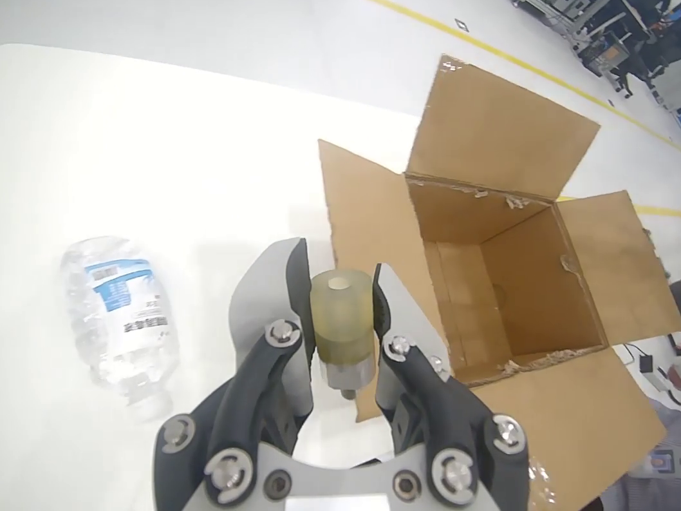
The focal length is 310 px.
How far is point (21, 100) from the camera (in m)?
0.337
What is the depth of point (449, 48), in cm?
226.7
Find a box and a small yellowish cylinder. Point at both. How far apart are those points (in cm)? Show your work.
Box: at (498, 127), depth ≈ 35.2 cm
Small yellowish cylinder: at (342, 314), depth ≈ 10.7 cm
Difference across the image ≈ 25.3 cm
Depth difference = 35.2 - 10.7 = 24.5 cm
Total distance = sqrt(difference across the image^2 + depth difference^2) = sqrt(25.3^2 + 24.5^2) = 35.2 cm
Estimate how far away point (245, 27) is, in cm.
139.3
